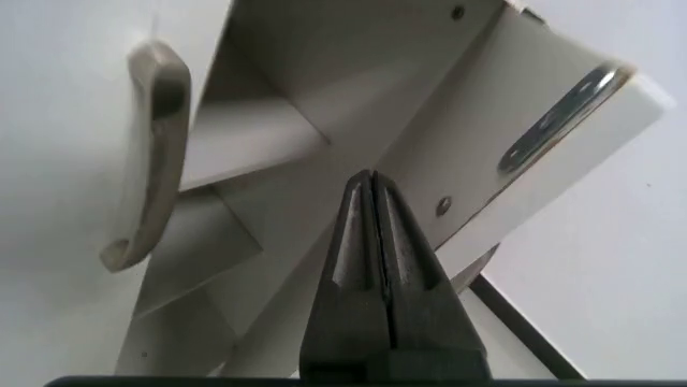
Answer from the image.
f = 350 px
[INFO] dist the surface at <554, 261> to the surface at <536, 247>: 68mm.
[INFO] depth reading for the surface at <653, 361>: 1059mm.
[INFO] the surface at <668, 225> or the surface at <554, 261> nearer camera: The surface at <668, 225>.
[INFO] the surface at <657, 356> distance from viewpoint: 1049mm.
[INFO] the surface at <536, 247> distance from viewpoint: 1145mm.
